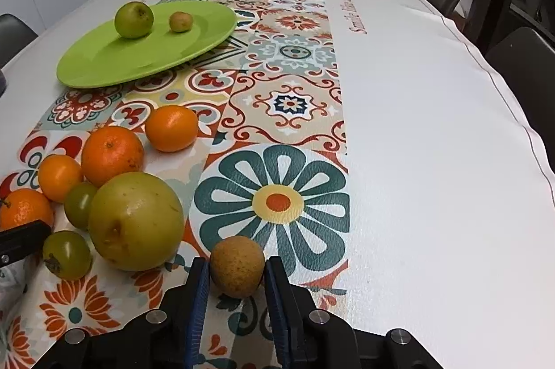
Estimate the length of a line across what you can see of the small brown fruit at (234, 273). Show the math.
Physical size ≈ 2.7 cm
Opposite edges: (232, 297), (240, 235)
Size in the image = √((240 - 232)² + (297 - 235)²) = 63 px
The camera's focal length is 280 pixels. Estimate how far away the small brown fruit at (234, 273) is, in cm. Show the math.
Distance from the camera = focal length · physical size / size in the image = 280 · 2.7 / 63 = 12.0 cm
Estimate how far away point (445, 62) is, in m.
0.256
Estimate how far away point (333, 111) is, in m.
0.199
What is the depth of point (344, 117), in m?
0.195
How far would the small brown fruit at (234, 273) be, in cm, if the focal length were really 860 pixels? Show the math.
Distance from the camera = focal length · physical size / size in the image = 860 · 2.7 / 63 = 36.9 cm
